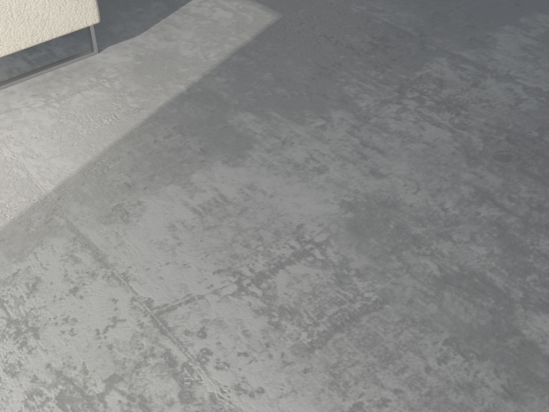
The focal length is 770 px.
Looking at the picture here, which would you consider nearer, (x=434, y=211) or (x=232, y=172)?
(x=434, y=211)

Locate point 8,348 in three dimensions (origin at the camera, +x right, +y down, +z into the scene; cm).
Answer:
(-66, 35, 188)

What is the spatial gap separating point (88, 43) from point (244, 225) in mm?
1336

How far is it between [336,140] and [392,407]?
40.2 inches

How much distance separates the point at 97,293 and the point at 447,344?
0.89 m

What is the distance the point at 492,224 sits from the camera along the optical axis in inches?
86.4

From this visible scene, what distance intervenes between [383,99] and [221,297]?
1.07 m

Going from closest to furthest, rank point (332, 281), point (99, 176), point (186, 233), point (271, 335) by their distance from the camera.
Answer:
point (271, 335), point (332, 281), point (186, 233), point (99, 176)

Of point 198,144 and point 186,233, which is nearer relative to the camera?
point 186,233

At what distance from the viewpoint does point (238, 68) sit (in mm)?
2905

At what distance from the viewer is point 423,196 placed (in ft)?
7.53

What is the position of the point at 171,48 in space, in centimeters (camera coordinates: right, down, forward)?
(-42, -64, 305)

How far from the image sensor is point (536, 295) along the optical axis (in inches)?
78.3

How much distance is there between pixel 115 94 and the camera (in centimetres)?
279

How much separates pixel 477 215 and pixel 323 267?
0.49 m

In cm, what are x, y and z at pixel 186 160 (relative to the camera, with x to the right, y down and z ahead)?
(-28, -15, 246)

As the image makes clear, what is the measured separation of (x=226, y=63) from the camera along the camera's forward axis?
2.94m

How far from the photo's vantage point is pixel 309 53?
2981 millimetres

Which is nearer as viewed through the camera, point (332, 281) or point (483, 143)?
point (332, 281)

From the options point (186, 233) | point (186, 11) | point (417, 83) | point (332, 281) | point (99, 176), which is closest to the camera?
point (332, 281)

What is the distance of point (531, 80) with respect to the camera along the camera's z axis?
2.78 metres

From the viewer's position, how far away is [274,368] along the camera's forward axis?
182 cm

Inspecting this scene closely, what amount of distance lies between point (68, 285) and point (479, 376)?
1.05 metres
